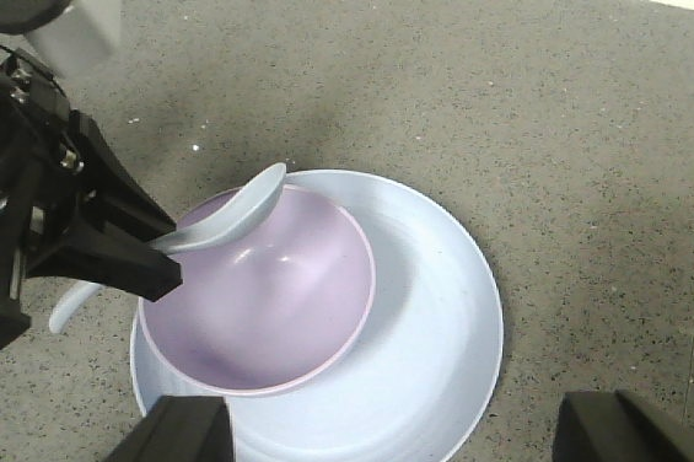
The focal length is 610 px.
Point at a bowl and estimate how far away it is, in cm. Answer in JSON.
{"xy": [272, 306], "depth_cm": 39.3}
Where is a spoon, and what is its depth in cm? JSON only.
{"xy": [252, 203], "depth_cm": 30.9}
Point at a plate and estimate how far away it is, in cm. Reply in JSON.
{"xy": [339, 445], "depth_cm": 36.1}
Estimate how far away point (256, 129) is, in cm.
48.4
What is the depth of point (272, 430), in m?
0.366
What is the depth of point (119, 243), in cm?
27.1
